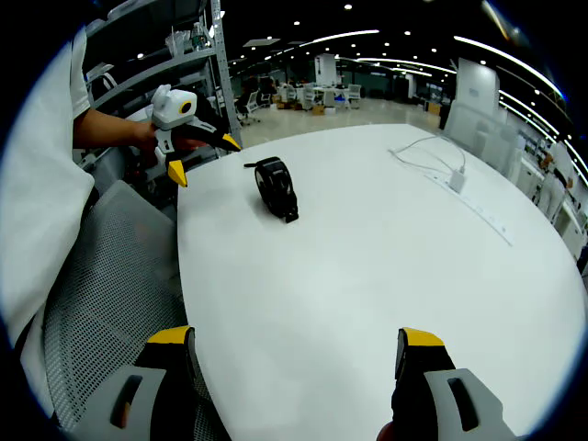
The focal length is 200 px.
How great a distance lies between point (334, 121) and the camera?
310.0cm

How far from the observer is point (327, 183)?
38.2cm

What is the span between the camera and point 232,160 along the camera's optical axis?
520 mm

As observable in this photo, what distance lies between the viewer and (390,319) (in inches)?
7.32

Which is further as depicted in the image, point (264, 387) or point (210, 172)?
point (210, 172)

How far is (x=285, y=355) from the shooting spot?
170 millimetres

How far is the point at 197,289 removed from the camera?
0.747 ft

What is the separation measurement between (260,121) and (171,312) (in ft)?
13.568

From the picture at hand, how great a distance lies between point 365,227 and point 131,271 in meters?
0.347

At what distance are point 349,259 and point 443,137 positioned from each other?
3.238 feet

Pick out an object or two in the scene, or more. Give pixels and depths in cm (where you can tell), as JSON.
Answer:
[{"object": "mesh chair", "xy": [109, 294]}, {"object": "tape measure", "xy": [275, 187], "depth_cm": 29.1}]

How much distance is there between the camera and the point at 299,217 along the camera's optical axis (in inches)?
12.38

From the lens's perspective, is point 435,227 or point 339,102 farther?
point 339,102

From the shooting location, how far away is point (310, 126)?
9.613ft

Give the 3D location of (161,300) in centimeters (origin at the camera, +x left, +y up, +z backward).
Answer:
(19.1, -9.5, -21.4)

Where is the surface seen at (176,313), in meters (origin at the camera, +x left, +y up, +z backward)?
(0.175, -0.117, -0.228)

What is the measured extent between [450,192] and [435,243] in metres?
0.210

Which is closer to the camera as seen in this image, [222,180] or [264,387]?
[264,387]
